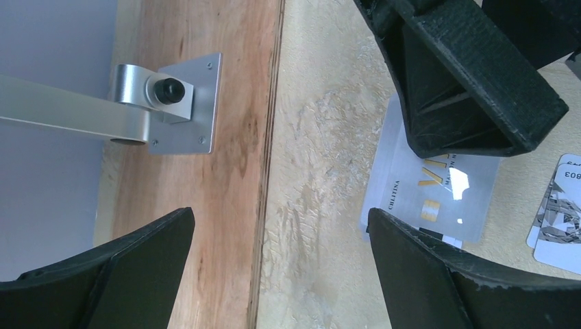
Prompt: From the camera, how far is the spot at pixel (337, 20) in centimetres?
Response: 23.9 cm

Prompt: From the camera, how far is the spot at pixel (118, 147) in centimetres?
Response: 38.9 cm

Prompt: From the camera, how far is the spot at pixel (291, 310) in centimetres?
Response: 23.0 cm

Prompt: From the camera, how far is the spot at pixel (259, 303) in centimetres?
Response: 24.5 cm

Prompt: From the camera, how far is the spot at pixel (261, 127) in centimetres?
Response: 25.1 cm

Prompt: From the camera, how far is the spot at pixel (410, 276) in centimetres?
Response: 9.5 cm

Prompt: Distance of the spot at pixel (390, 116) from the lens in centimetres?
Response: 18.5 cm

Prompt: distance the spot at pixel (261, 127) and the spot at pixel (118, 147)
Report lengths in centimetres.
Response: 24.9 cm

